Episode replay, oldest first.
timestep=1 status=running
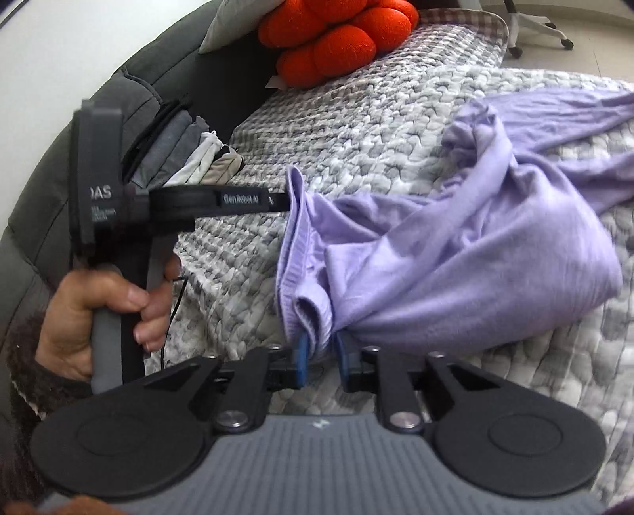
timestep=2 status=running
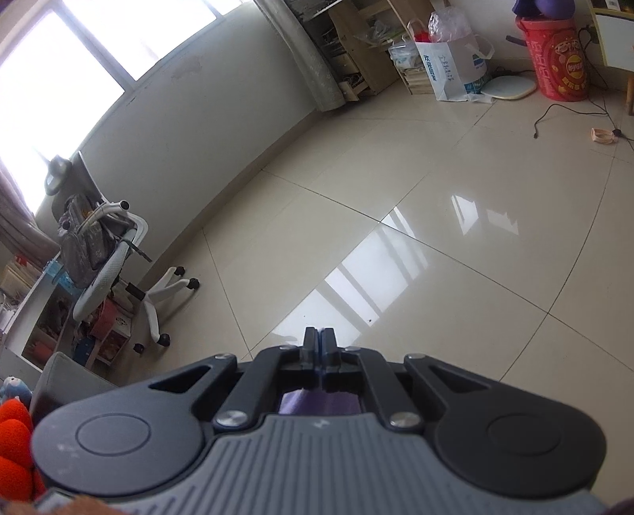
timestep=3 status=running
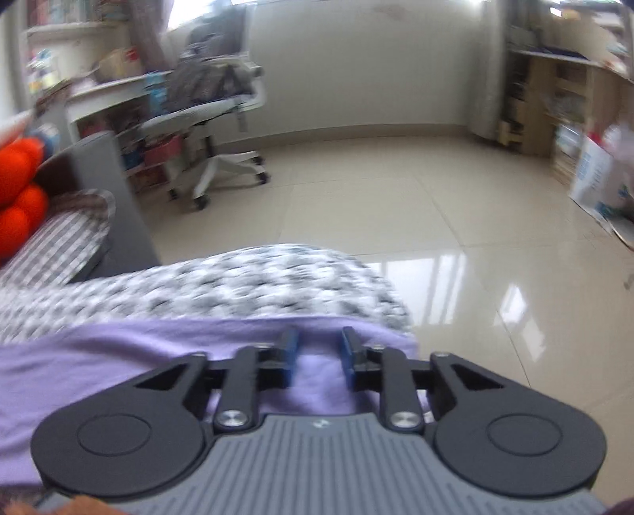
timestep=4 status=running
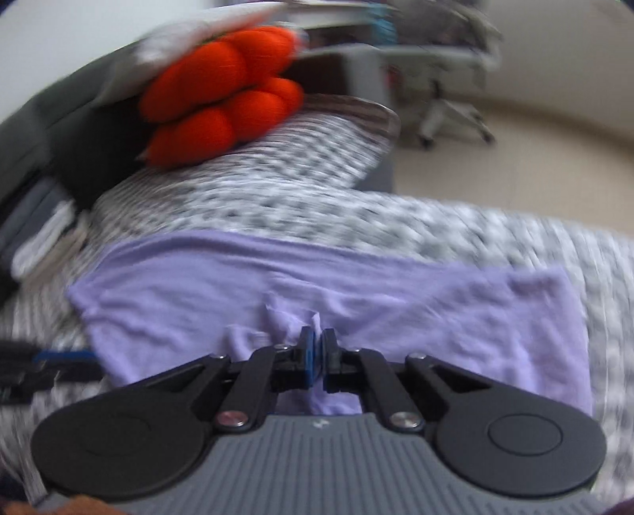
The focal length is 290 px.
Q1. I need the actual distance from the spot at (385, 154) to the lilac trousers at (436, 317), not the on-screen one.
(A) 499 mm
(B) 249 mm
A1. (A) 499 mm

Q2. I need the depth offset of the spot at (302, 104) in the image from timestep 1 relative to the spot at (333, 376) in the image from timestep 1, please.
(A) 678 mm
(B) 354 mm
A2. (B) 354 mm

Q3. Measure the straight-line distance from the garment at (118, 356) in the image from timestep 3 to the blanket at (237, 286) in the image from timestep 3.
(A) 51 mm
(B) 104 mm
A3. (B) 104 mm

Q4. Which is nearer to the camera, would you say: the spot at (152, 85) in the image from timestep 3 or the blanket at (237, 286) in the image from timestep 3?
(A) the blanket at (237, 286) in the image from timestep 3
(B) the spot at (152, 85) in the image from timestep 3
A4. (A) the blanket at (237, 286) in the image from timestep 3

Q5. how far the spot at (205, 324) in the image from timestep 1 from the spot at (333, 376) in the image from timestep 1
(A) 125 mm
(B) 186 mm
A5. (B) 186 mm

